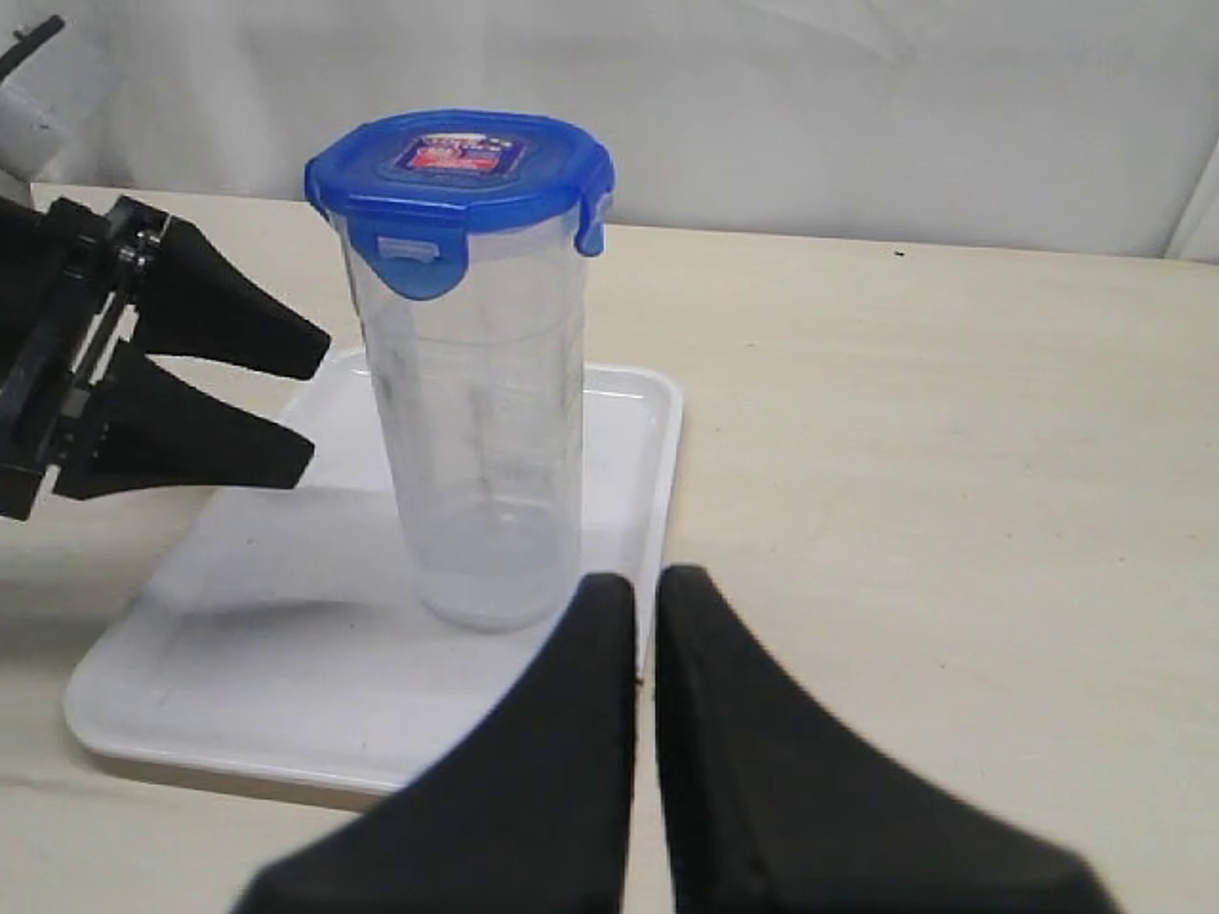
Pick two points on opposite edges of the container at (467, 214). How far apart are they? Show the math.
Real size ≈ 18.7 cm
Opposite edges: (421, 600), (465, 111)
Size in the image = sqrt((465 - 421)^2 + (600 - 111)^2) = 491 px
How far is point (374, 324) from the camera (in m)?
0.290
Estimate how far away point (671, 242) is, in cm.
67.6
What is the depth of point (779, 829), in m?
0.060
